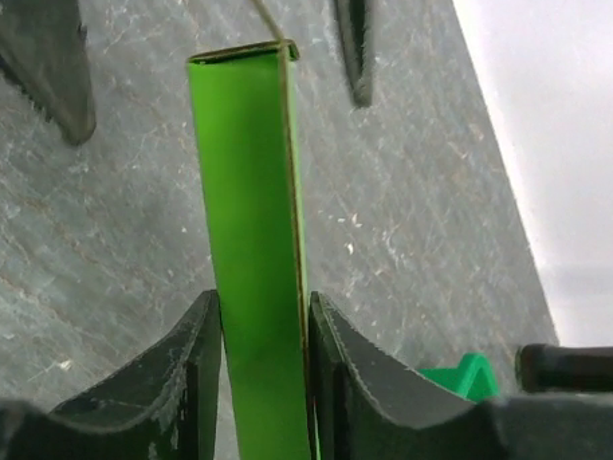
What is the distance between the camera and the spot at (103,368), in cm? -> about 24.7 cm
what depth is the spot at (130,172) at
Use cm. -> about 27.3 cm
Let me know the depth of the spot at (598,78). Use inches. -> about 23.9 in
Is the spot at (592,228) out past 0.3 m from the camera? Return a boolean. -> true
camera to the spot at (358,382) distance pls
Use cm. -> about 8.3 cm
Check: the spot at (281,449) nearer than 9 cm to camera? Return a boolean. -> false
